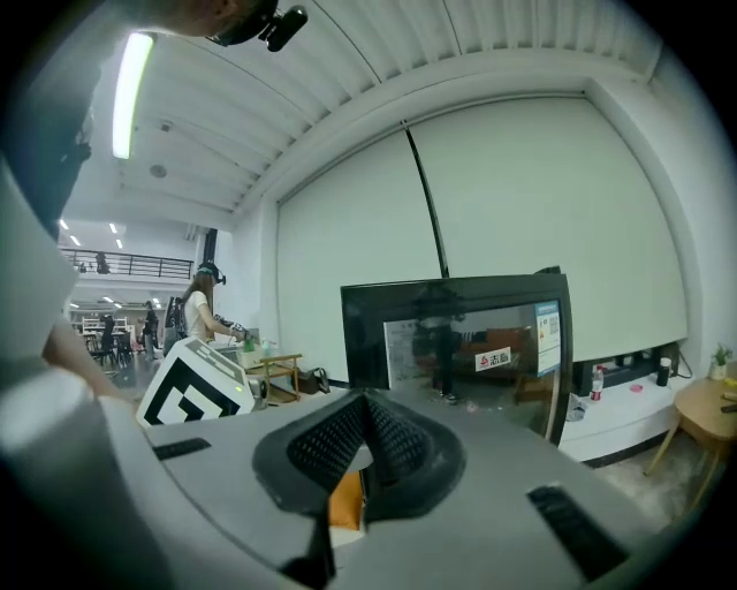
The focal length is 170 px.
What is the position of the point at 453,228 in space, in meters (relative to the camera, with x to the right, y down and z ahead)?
(0.519, -0.433, 0.952)

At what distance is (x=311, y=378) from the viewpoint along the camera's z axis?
1.37 m

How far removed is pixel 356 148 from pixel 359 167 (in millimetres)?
254

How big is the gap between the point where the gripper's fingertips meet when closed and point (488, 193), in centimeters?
123.4

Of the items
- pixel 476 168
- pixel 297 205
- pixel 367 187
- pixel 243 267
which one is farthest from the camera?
pixel 243 267

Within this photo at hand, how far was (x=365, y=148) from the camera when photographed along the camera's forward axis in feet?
4.12

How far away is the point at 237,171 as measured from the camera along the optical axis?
59.31 inches

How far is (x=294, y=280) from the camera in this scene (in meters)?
1.66

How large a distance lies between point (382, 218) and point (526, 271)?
965mm

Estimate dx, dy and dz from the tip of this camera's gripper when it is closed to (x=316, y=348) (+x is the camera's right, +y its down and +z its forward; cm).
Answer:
(-45.2, 37.9, 137.4)

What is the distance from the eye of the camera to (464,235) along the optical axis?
917mm

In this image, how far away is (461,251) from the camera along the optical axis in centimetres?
93.2

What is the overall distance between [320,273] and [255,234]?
1147 millimetres

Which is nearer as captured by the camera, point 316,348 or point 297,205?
point 316,348

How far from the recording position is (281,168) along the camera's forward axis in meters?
1.49

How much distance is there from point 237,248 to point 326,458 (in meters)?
2.87

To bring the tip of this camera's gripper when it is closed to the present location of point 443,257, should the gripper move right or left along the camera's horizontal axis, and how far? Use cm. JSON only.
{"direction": "right", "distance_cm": 46.3}

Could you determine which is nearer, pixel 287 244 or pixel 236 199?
pixel 287 244

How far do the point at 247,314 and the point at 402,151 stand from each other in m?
2.31

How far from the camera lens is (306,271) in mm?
1561

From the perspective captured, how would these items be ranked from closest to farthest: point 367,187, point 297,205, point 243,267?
point 367,187 < point 297,205 < point 243,267

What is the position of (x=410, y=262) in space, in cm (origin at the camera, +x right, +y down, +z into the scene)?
(27.2, -24.0, 107.3)

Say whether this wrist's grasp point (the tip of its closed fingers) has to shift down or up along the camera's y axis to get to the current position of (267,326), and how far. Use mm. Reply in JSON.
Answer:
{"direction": "down", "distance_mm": 229}

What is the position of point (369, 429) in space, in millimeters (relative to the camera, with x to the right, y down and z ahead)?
(1, 82, 95)

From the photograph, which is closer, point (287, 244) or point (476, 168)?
point (476, 168)

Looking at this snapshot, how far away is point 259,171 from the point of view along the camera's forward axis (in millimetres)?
1630

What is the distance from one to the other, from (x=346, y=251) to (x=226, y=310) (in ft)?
7.77
